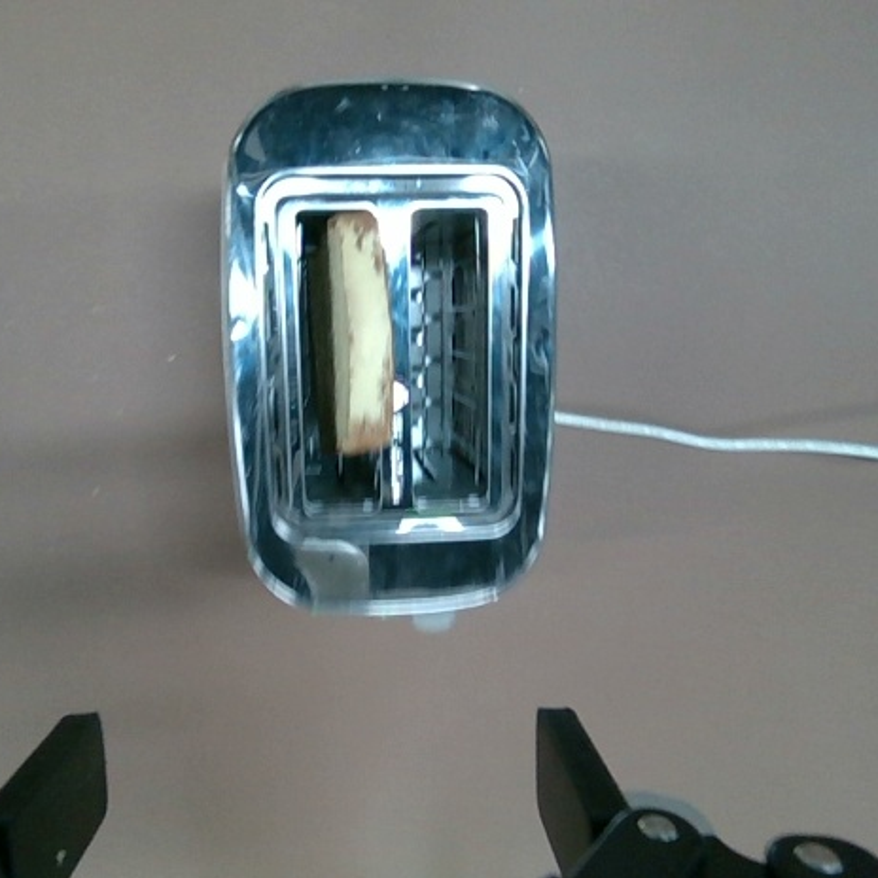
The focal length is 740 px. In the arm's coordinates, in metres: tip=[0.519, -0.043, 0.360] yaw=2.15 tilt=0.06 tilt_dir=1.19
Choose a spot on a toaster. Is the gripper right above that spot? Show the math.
Toaster: pixel (390, 339)
Spot straight below the gripper: (328, 515)
Error right in the picture ~ 0.027 m
Error up in the picture ~ 0.083 m
Picture right, in the arm's axes = (cos(yaw), sin(yaw)) = (cos(2.15), sin(2.15)) = (-0.547, 0.837)
Picture up, in the arm's axes = (-sin(yaw), cos(yaw)) = (-0.837, -0.547)
Move = error right * picture right + error up * picture up = 0.027 * (-0.547, 0.837) + 0.083 * (-0.837, -0.547) = (-0.084, -0.023) m
New position = tip + move = (0.519, -0.043) + (-0.084, -0.023) = (0.435, -0.066) m
Distance to move = sqrt((-0.084)**2 + (-0.023)**2) = 0.087 m
Lined up (within 0.02 m)? 0.087 >= 0.02, so no
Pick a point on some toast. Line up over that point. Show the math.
Toast: pixel (358, 356)
Spot straight below the gripper: (328, 515)
Error right in the picture ~ 0.014 m
Error up in the picture ~ 0.077 m
Picture right, in the arm's axes = (cos(yaw), sin(yaw)) = (cos(2.15), sin(2.15)) = (-0.547, 0.837)
Picture up, in the arm's axes = (-sin(yaw), cos(yaw)) = (-0.837, -0.547)
Move = error right * picture right + error up * picture up = 0.014 * (-0.547, 0.837) + 0.077 * (-0.837, -0.547) = (-0.072, -0.030) m
New position = tip + move = (0.519, -0.043) + (-0.072, -0.030) = (0.447, -0.073) m
Distance to move = sqrt((-0.072)**2 + (-0.030)**2) = 0.078 m
Lined up before moving (within 0.02 m)? 0.078 >= 0.02, so no
